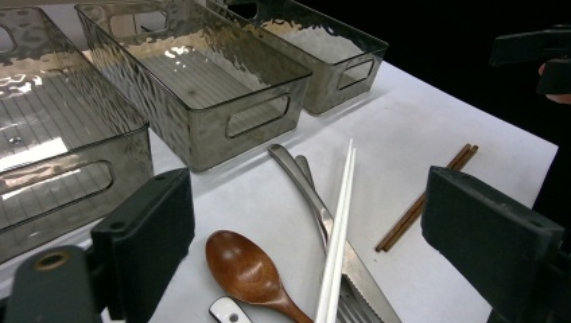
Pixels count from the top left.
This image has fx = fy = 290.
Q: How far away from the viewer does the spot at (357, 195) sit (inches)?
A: About 12.1 inches
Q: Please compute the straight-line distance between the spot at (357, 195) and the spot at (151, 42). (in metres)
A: About 0.368 metres
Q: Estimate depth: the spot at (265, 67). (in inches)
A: About 14.7 inches
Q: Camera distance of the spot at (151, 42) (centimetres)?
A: About 43.0 centimetres
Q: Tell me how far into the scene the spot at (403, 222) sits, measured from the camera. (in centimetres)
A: About 28.6 centimetres
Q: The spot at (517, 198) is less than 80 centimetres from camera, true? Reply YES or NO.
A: YES
